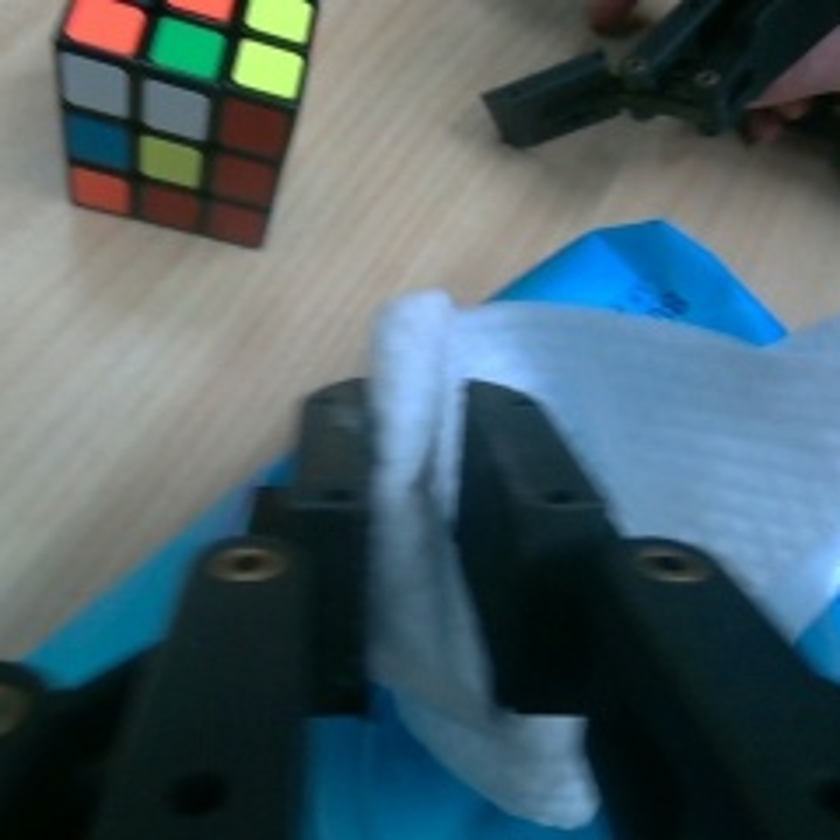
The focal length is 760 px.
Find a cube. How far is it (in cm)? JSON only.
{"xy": [180, 71], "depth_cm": 16.9}
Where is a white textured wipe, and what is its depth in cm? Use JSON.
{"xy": [820, 428], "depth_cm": 11.6}
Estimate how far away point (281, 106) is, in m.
0.174
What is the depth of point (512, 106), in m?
0.240
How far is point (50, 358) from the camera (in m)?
0.196
